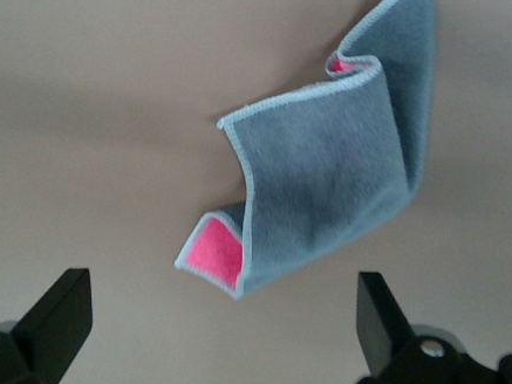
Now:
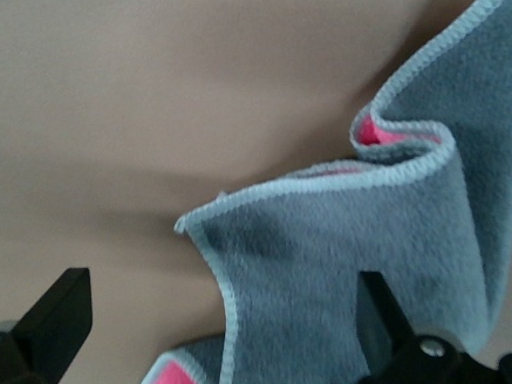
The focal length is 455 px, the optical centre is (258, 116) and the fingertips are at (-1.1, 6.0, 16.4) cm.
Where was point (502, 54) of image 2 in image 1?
[411, 17]
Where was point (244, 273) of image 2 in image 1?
[258, 157]
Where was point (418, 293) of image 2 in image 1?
[361, 154]
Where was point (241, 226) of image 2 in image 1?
[258, 126]
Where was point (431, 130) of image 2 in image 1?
[369, 60]
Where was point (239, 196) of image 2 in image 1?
[257, 105]
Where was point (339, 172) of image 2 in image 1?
[317, 86]
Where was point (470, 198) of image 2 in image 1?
[393, 101]
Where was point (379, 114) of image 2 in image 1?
[342, 53]
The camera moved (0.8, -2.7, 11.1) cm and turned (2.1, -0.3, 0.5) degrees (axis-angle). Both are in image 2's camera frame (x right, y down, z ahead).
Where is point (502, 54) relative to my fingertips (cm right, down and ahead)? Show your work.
Match in image 1: (411, 17)
Lens distortion: small
Without the rotation = (411, 17) rotated by (-2.1, 0.3, -0.5) degrees = (412, 33)
Shift in x = 412 - 502 = -90 px
Pixels from centre = 412 - 258 = 154 px
Depth = (focal length * move right - pixels from centre * move ahead) / shift = (455 * 0.8 - 154 * 11.1) / (-90) = (364 - 1709.4) / (-90) = -1345.4 / (-90) = 14.9 cm
Right of the camera = (x - centre x) * depth / focal length = (502 - 258) * 14.9 / 455 = 8.0 cm
Down from the camera = (y - centre y) * depth / focal length = (54 - 116) * 14.9 / 455 = -2.0 cm
Offset = (right, down, depth) - fingertips = (8.0, -2.0, 14.9) - (-1.1, 6.0, 16.4) = (9.1, -8.0, -1.5) cm
Between the fingers? no
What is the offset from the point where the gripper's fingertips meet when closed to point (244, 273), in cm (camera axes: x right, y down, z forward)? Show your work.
Match in image 1: (258, 157)
Lens distortion: small
Without the rotation = (258, 157) rotated by (-2.1, 0.3, -0.5) degrees = (261, 174)
Shift in y = 174 - 273 = -99 px
Pixels from centre = 174 - 116 = 58 px
Depth = (focal length * move down - pixels from centre * move ahead) / shift = (455 * (-2.7) - 58 * 11.1) / (-99) = (-1228.5 - 643.8) / (-99) = -1872.3 / (-99) = 18.9 cm
Right of the camera = (x - centre x) * depth / focal length = (244 - 258) * 18.9 / 455 = -0.6 cm
Down from the camera = (y - centre y) * depth / focal length = (273 - 116) * 18.9 / 455 = 6.5 cm
Offset = (right, down, depth) - fingertips = (-0.6, 6.5, 18.9) - (-1.1, 6.0, 16.4) = (0.5, 0.5, 2.5) cm
Between the fingers? no
